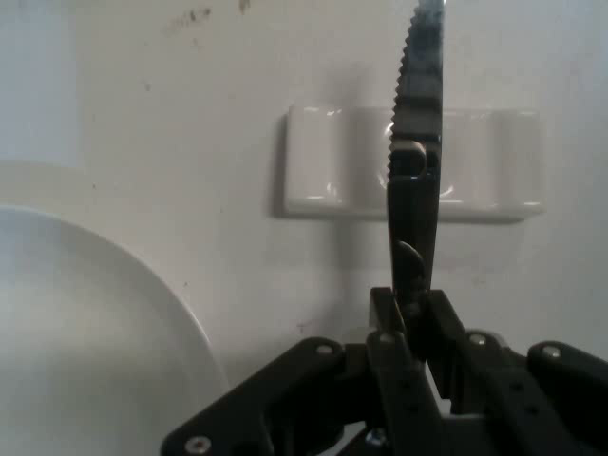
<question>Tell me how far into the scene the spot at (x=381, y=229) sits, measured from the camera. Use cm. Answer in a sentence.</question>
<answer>The spot at (x=381, y=229) lies at roughly 24.3 centimetres from the camera.</answer>
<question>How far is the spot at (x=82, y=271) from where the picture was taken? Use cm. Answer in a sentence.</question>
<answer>The range from the camera to the spot at (x=82, y=271) is 22.7 centimetres.</answer>
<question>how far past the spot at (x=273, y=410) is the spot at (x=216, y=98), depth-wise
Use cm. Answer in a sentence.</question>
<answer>Subtracting the depth of the spot at (x=273, y=410) from that of the spot at (x=216, y=98) gives 12.7 centimetres.</answer>
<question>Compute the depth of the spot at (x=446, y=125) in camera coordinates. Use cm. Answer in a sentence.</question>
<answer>The range from the camera to the spot at (x=446, y=125) is 23.1 centimetres.</answer>
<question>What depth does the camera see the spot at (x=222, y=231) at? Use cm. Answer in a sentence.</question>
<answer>Along the camera's viewing axis, the spot at (x=222, y=231) is 24.0 centimetres out.</answer>
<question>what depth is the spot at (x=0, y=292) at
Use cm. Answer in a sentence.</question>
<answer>Seen from the camera, the spot at (x=0, y=292) lies at a depth of 23.0 centimetres.</answer>
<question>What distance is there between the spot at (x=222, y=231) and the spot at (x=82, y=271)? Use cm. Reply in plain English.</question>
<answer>Straight-line distance, the spot at (x=222, y=231) to the spot at (x=82, y=271): 5.7 centimetres.</answer>
